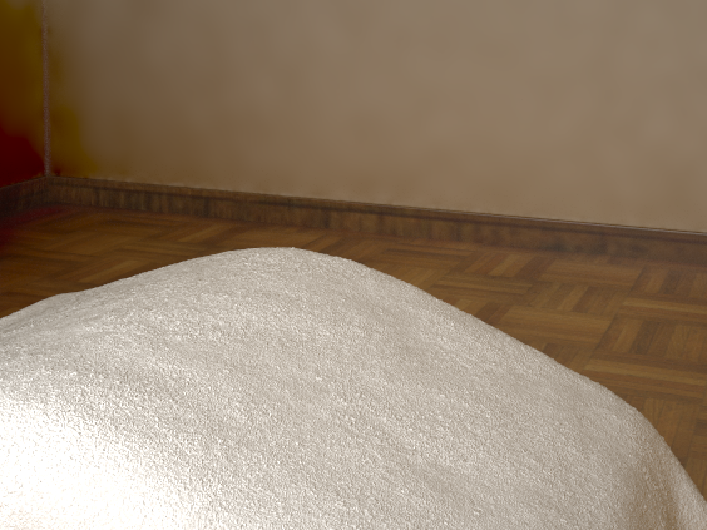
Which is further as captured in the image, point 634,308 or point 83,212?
point 83,212

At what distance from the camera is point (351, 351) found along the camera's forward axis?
115cm

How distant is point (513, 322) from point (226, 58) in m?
1.56

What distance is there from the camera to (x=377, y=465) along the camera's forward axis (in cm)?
98

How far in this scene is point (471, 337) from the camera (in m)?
1.29

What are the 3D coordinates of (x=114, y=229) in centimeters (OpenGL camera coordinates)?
(-80, 12, -377)

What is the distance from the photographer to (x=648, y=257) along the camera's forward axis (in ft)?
11.2

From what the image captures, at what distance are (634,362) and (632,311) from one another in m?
0.39

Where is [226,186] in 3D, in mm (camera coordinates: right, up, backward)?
(-450, 278, -3928)

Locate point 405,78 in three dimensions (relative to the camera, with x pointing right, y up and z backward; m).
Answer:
(0.17, 0.61, -3.58)

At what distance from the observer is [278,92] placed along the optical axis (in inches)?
148

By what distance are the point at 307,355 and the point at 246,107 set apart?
2801mm

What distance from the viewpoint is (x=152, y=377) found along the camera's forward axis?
100 cm

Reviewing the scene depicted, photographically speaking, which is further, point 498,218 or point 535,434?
point 498,218

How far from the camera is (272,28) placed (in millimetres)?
3715

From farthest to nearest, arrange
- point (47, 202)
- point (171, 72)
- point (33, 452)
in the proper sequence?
point (47, 202)
point (171, 72)
point (33, 452)

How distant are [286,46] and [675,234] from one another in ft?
4.62

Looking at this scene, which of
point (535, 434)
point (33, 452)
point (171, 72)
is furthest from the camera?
point (171, 72)

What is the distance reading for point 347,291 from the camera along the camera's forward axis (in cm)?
129

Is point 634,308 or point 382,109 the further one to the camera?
point 382,109

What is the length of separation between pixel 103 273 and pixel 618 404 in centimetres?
220

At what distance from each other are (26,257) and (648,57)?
1.98m

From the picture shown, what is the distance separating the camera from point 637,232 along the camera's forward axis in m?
3.40
